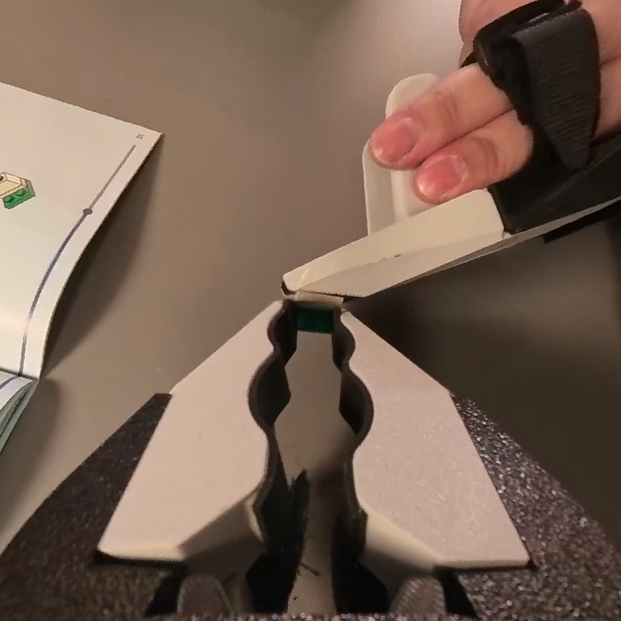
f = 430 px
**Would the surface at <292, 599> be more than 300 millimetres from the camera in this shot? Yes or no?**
no

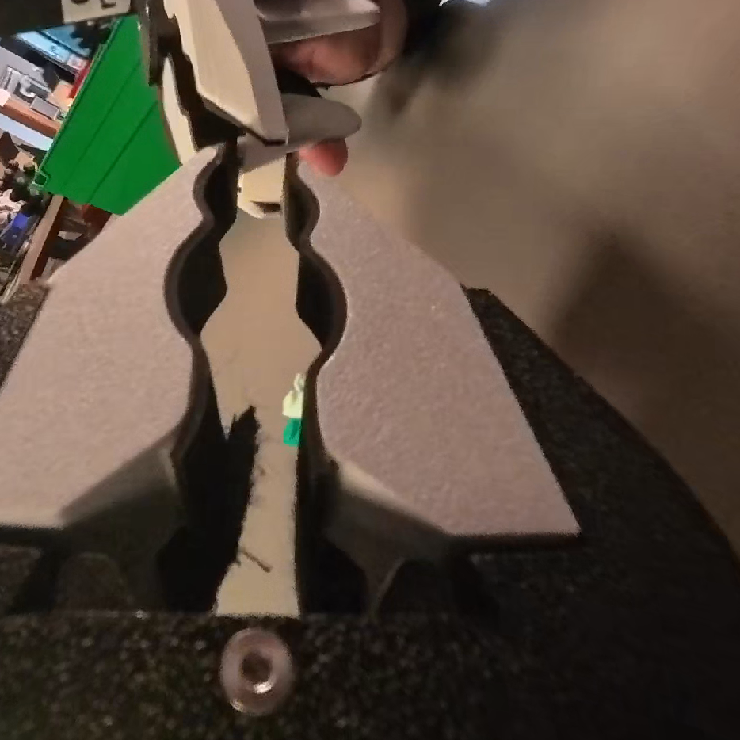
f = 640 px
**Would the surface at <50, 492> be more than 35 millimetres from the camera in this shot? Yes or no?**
yes

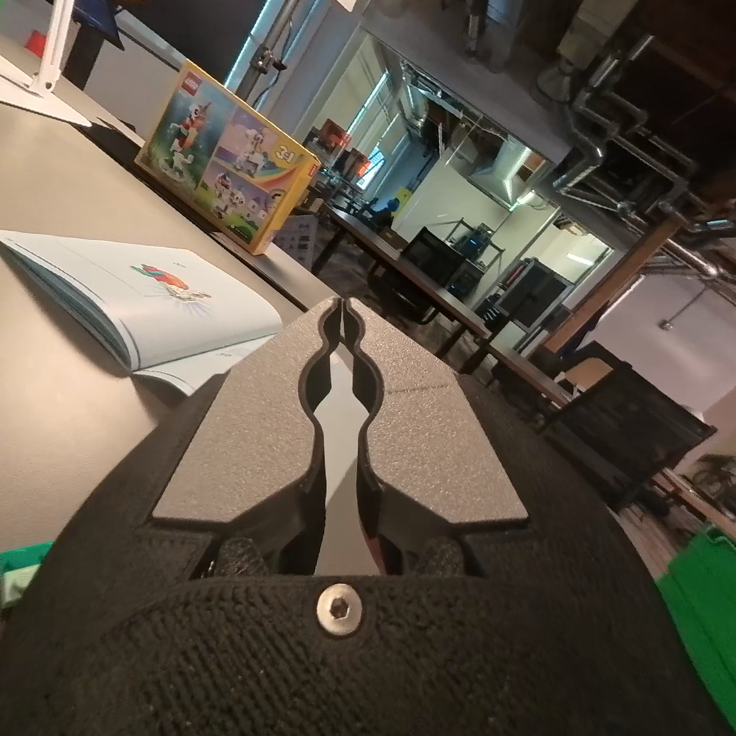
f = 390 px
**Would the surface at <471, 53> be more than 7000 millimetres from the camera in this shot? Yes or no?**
no

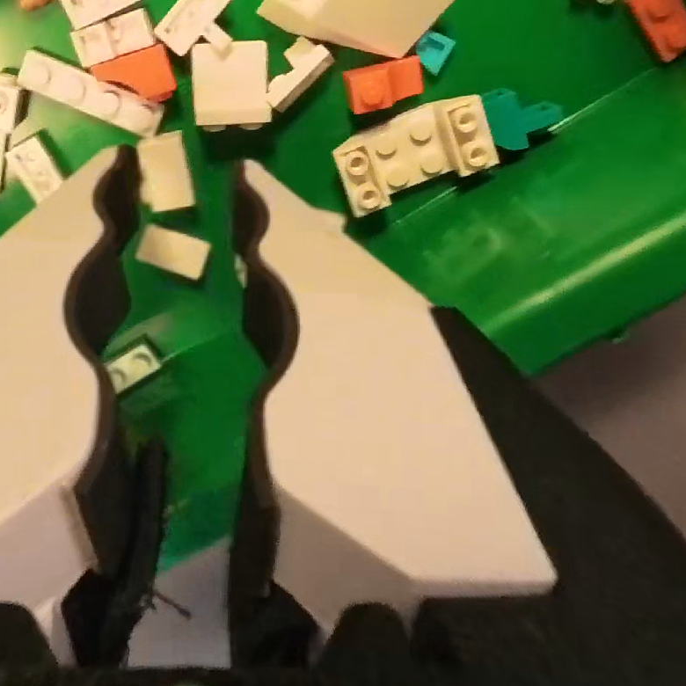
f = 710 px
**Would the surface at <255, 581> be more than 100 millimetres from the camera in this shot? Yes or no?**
yes

